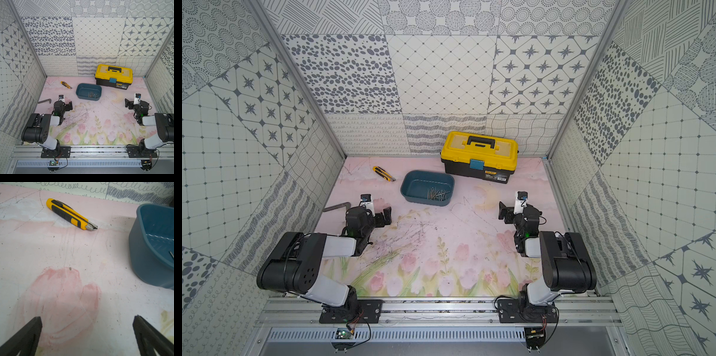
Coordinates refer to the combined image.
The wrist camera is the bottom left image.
| the yellow utility knife @ 70,214 width estimate | 30 mm |
| camera depth of the yellow utility knife @ 70,214 | 233 mm |
